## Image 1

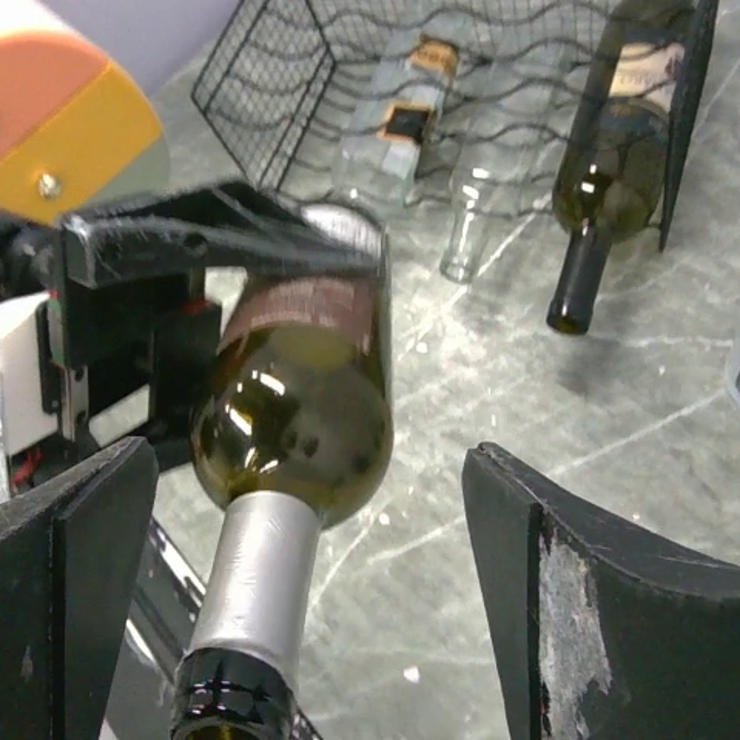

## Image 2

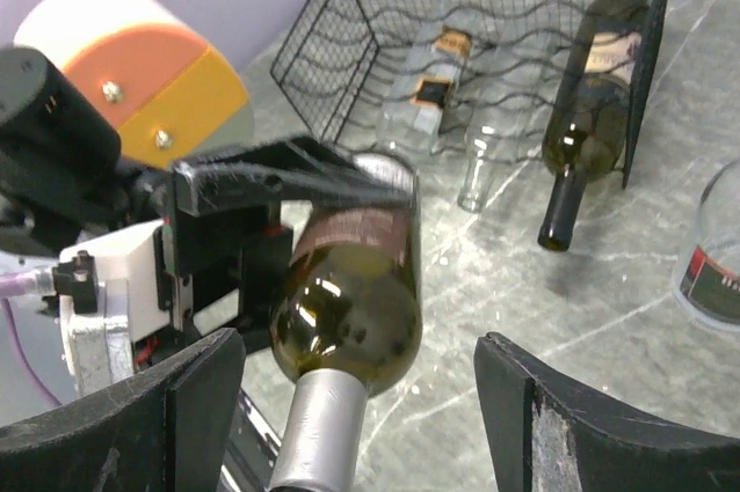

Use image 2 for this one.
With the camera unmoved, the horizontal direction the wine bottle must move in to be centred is left.
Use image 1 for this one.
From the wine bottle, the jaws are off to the left as seen in the photo.
